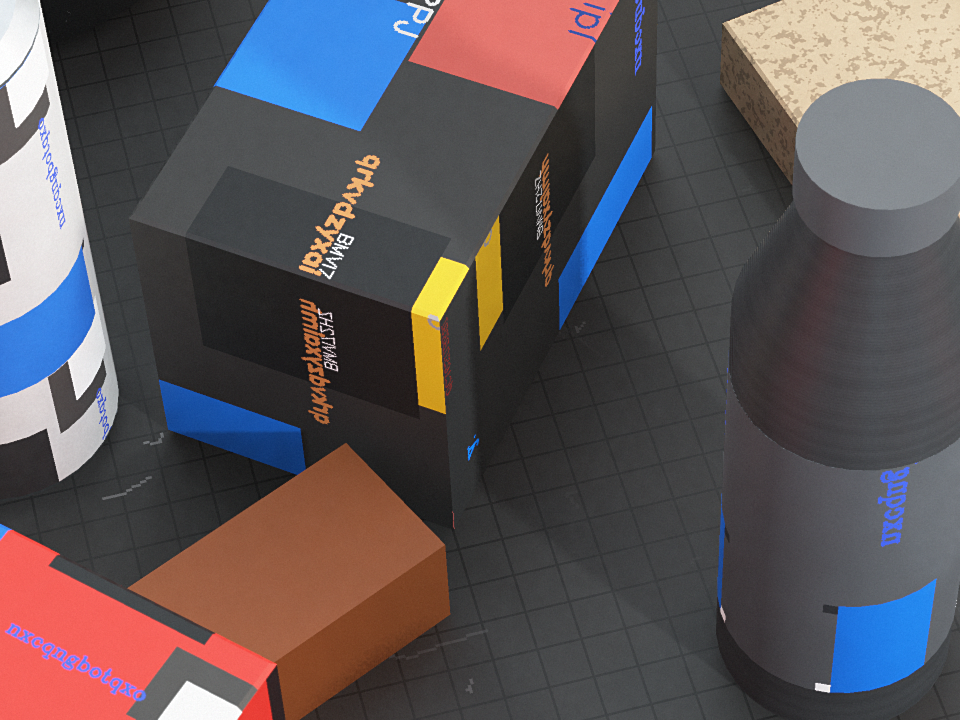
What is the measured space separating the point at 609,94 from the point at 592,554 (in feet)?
0.333

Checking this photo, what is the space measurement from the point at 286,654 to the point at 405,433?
5.7 centimetres

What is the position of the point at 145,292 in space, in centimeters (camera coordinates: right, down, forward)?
(-7.1, -1.4, 68.8)

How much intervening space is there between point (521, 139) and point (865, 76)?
114 millimetres

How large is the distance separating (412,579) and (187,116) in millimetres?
161

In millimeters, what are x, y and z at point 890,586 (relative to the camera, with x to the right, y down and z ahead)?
(80, 44, 635)

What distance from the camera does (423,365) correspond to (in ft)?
2.181

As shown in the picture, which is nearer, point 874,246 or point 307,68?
point 874,246

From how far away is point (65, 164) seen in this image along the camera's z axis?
65.9cm

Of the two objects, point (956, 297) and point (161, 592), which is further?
point (161, 592)

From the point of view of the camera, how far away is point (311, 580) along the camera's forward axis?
2.204 ft

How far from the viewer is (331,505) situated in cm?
68.3

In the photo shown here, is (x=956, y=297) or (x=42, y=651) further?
(x=956, y=297)

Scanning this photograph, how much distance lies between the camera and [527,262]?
0.698 m

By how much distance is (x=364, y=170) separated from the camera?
0.673 m

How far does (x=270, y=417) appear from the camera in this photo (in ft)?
2.315

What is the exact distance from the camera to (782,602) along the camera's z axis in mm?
646
